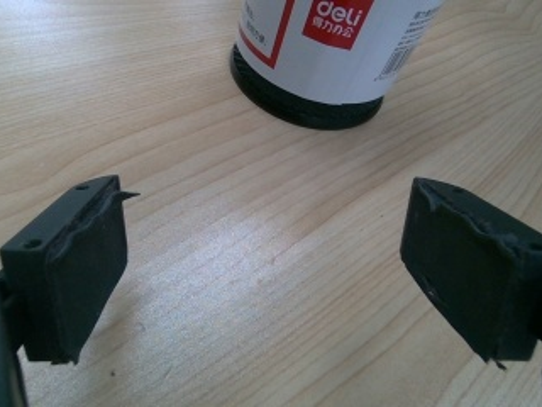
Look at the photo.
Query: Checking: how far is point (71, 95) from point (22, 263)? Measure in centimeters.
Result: 11.5
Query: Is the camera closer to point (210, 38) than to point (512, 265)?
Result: Nope
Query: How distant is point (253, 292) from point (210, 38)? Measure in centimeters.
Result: 14.4
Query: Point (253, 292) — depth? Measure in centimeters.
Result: 12.4
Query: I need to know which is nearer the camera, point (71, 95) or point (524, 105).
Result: point (71, 95)
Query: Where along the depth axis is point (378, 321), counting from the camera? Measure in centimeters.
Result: 12.9
